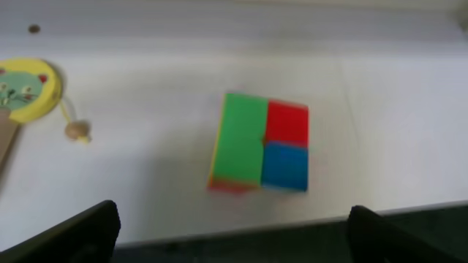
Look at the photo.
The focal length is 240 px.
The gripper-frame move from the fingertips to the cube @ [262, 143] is 15 mm right, 10 mm up and 35 mm forward.
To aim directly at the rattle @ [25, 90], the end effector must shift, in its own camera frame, up.
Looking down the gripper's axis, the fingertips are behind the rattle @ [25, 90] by 76 mm.
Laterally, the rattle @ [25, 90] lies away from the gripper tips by 139 mm left.
